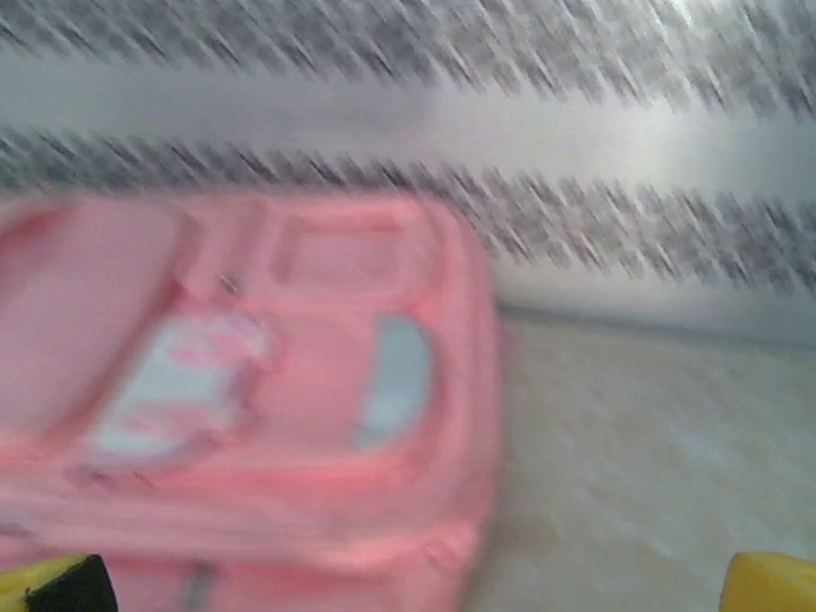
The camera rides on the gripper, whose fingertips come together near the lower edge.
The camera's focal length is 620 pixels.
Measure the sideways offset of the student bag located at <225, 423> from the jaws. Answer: Centering the tool tip on the student bag located at <225, 423> calls for a sideways translation of 8.7 centimeters left.
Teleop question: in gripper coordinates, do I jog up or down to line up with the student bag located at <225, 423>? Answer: In the gripper's frame, pointing straight at the student bag located at <225, 423> requires the gripper to move down.
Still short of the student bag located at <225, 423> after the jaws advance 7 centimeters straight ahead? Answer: Yes
